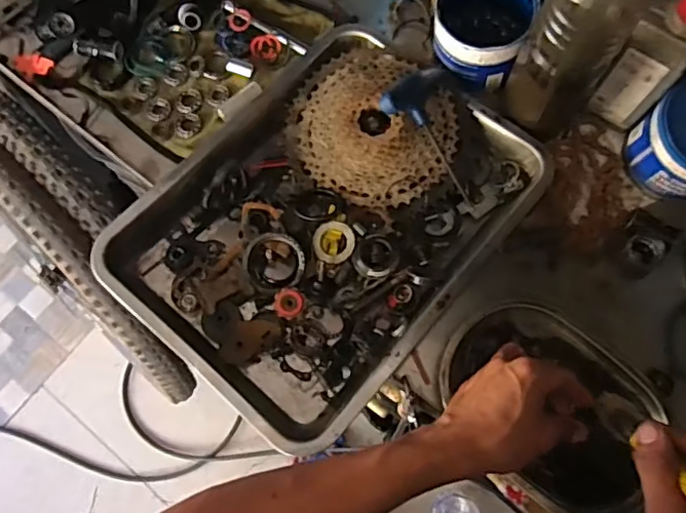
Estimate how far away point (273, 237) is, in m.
0.559
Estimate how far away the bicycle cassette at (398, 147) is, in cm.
61.6
